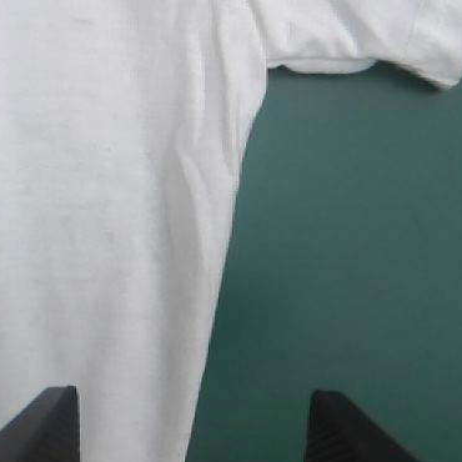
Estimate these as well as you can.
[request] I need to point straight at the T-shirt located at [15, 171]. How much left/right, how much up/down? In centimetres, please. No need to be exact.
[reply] left by 5, then up by 4
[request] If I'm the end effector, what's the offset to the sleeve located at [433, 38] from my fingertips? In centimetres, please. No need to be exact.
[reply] right by 8, then up by 7, then forward by 11
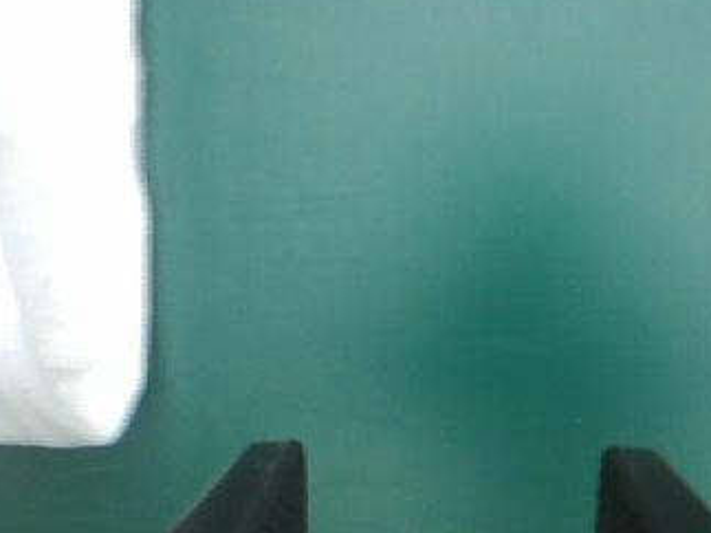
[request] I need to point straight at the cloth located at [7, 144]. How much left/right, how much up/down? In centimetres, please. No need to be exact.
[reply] left by 9, then up by 1
